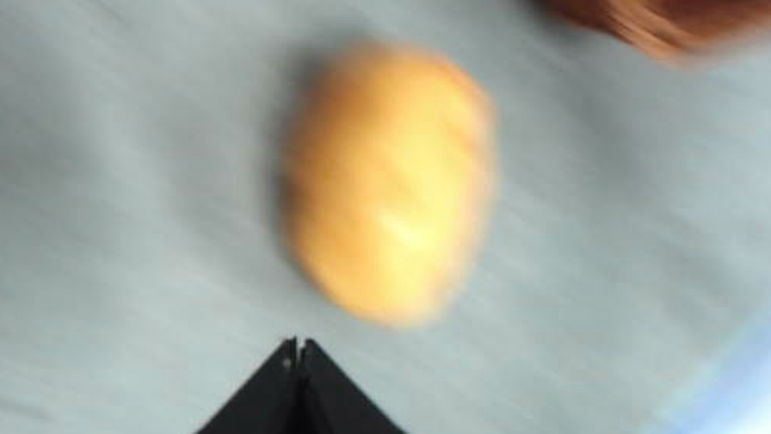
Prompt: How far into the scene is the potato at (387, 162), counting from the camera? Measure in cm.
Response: ~21.3 cm.

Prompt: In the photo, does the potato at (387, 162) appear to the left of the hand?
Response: No.

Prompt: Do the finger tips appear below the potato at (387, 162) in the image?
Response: Yes.

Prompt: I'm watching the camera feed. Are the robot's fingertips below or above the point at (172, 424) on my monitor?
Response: Above.

